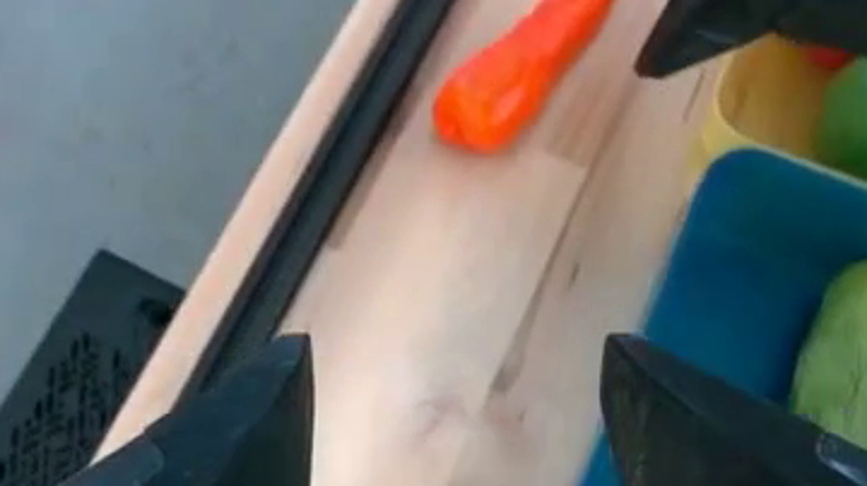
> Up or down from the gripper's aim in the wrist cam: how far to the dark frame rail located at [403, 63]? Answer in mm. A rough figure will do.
7 mm up
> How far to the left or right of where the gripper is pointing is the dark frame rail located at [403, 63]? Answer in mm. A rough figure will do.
3 mm to the left
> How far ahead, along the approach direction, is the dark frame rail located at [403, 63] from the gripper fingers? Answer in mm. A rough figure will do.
284 mm
